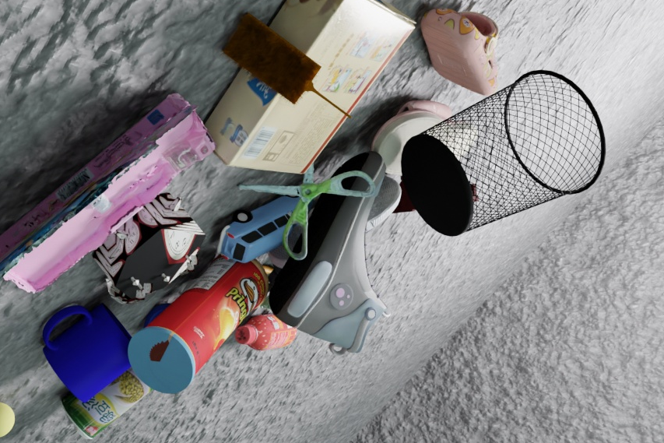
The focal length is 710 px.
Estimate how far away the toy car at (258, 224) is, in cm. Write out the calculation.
Edge pixels: (219, 239), (297, 204)
True size parallel to the image plane ≈ 11.1 cm
Apparent size = √((297 − 219)² + (239 − 204)²) = 85 px
Distance from the camera = focal length × true size / apparent size = 710 × 11.1 / 85 = 92.7 cm
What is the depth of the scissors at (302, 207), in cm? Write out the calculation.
Edge pixels: (283, 248), (376, 182)
True size parallel to the image plane ≈ 13.9 cm
Apparent size = √((376 − 283)² + (248 − 182)²) = 114 px
Distance from the camera = focal length × true size / apparent size = 710 × 13.9 / 114 = 86.6 cm
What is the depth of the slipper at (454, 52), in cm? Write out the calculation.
Edge pixels: (472, 12), (473, 92)
True size parallel to the image plane ≈ 10.1 cm
Apparent size = √((473 − 472)² + (92 − 12)²) = 80 px
Distance from the camera = focal length × true size / apparent size = 710 × 10.1 / 80 = 89.6 cm
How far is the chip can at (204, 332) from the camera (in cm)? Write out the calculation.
Edge pixels: (140, 380), (259, 262)
True size parallel to the image plane ≈ 20.2 cm
Apparent size = √((259 − 140)² + (380 − 262)²) = 168 px
Distance from the camera = focal length × true size / apparent size = 710 × 20.2 / 168 = 85.4 cm
